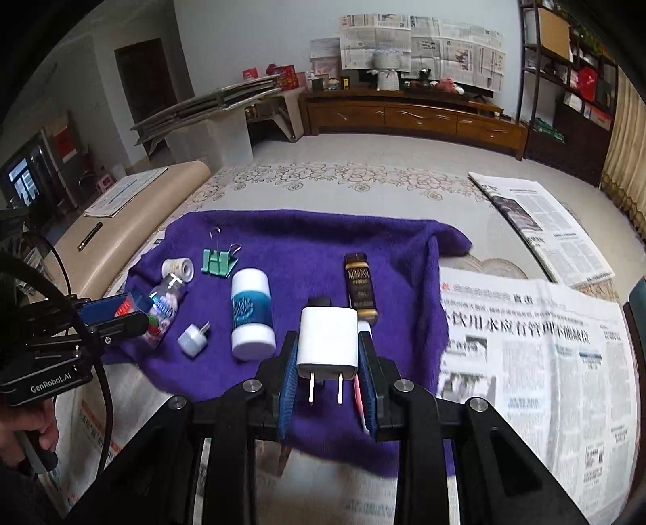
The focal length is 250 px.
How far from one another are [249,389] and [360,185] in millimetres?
356

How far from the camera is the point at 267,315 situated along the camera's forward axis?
0.195 m

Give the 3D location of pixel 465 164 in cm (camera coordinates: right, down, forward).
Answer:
(88.0, -71.0, 129.5)

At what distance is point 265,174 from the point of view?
44.5 centimetres

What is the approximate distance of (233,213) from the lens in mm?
296

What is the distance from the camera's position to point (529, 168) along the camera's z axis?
50.51 inches

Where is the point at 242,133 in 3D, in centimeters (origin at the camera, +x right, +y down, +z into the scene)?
(-55.4, -93.0, 137.1)

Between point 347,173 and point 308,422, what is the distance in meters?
0.387

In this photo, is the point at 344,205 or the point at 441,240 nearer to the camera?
the point at 441,240

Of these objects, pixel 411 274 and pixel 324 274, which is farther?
pixel 324 274

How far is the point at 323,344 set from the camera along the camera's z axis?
10.4 cm

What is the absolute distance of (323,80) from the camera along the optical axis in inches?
60.41

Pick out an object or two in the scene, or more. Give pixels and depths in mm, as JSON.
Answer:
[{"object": "white plug charger", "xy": [327, 343], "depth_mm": 104}, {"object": "towel", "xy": [306, 241], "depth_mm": 283}, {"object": "small white plug adapter", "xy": [192, 338], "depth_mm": 192}]

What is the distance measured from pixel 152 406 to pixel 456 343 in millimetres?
286

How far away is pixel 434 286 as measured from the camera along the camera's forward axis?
18.8cm

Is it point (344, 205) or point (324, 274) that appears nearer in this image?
point (324, 274)

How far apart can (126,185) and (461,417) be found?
2.536ft

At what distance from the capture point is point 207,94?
0.888 meters
